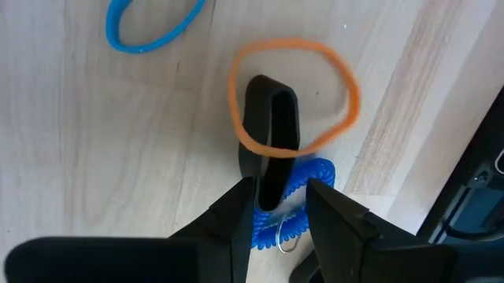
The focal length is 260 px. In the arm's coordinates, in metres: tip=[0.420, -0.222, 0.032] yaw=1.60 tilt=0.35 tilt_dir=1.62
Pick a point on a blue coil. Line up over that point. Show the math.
Blue coil: at (316, 168)
Spot straight below the gripper: (276, 186)
Offset right in the picture ≈ 0.028 m
Offset up in the picture ≈ -0.002 m
Picture right, in the arm's axes = (cos(yaw), sin(yaw)) = (cos(1.60), sin(1.60)) = (-0.029, 1.000)
Picture up, in the arm's axes = (-sin(yaw), cos(yaw)) = (-1.000, -0.029)
Move = offset right * picture right + offset up * picture up = 0.028 * (-0.029, 1.000) + (-0.002) * (-1.000, -0.029) = (0.001, 0.028) m
New position = tip + move = (0.420, -0.222) + (0.001, 0.028) = (0.421, -0.194) m
Distance to move = sqrt(0.001^2 + 0.028^2) = 0.028 m
Lined up already (within 0.02 m)? 0.028 >= 0.02, so no
